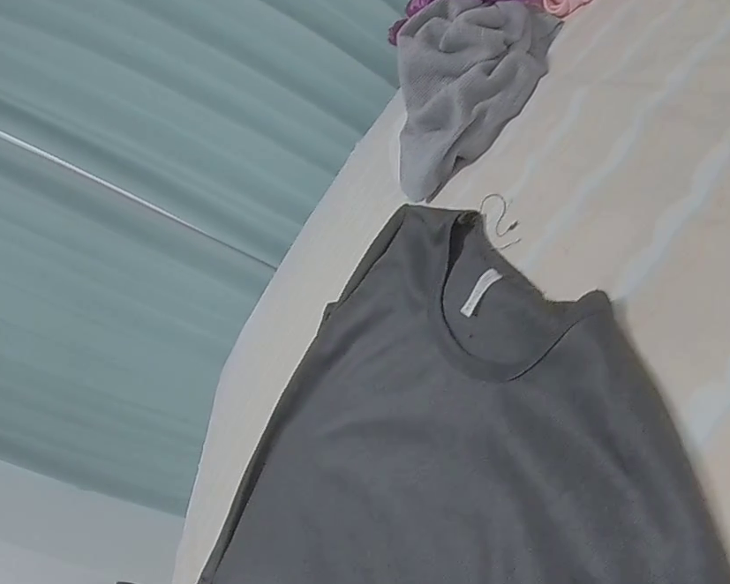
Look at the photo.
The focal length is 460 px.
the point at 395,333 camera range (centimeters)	37.1
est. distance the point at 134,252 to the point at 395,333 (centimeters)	176.8
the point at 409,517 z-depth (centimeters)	23.0
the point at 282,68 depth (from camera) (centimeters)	161.4
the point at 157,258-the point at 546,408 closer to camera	point at 546,408
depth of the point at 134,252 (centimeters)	185.5
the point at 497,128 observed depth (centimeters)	40.8
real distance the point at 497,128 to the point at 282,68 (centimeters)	141.7
